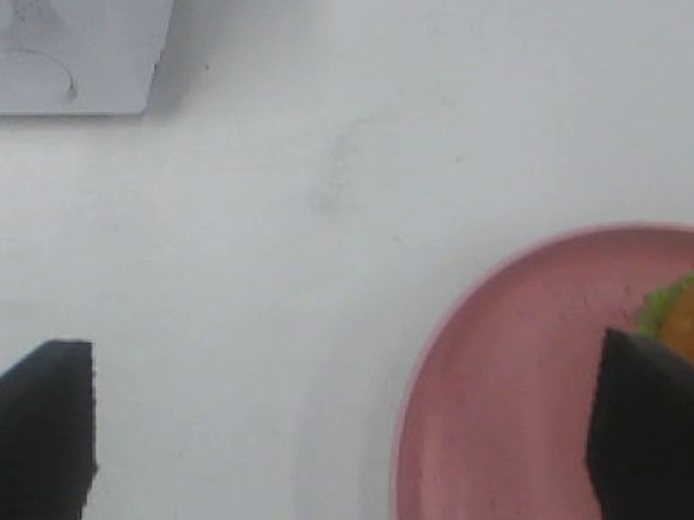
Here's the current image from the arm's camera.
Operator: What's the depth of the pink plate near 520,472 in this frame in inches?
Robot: roughly 13.8 inches
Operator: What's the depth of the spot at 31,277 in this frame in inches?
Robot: roughly 15.8 inches
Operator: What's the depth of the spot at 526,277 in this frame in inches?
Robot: roughly 14.6 inches
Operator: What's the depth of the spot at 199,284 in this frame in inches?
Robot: roughly 15.6 inches
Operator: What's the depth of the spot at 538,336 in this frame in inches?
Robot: roughly 14.6 inches
